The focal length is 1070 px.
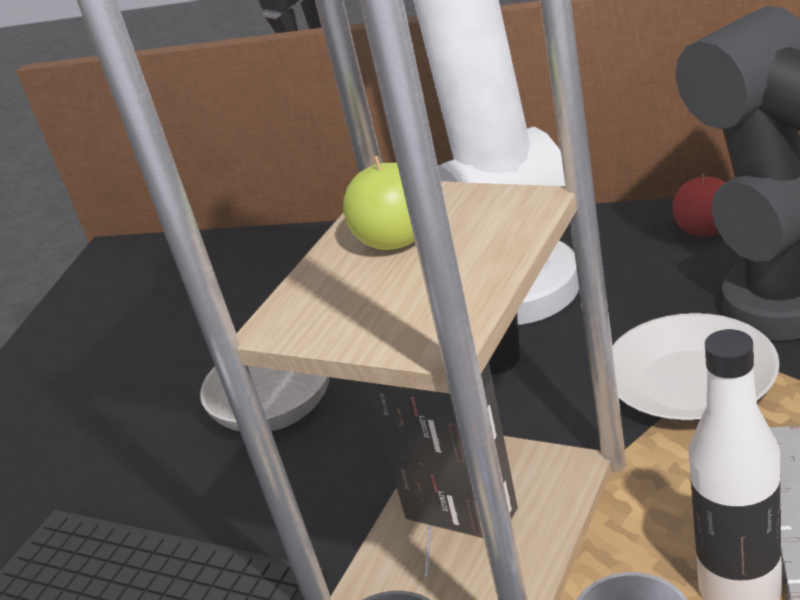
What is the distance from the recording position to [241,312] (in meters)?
1.277

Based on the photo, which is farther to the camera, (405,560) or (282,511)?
(405,560)

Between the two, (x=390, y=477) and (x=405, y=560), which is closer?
(x=405, y=560)

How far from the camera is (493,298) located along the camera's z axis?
0.691 meters

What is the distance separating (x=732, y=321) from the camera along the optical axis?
103.5cm

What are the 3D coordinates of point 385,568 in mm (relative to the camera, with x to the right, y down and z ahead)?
(-12, 220, 877)

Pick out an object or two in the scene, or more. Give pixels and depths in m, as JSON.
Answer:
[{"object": "plate", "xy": [677, 364], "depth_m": 1.028}]

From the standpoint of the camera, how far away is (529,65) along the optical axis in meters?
1.233

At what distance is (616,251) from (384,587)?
1.732 ft

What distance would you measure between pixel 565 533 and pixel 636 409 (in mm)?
176

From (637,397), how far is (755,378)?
10.8 centimetres

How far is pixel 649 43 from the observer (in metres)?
1.187

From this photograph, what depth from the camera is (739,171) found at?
982mm

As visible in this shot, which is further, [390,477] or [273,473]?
[390,477]

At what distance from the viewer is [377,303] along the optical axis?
2.344 feet

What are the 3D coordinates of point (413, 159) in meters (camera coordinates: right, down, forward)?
(0.007, -0.071, 0.539)

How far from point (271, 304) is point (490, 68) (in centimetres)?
40.6

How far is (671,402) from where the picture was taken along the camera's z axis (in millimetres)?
985
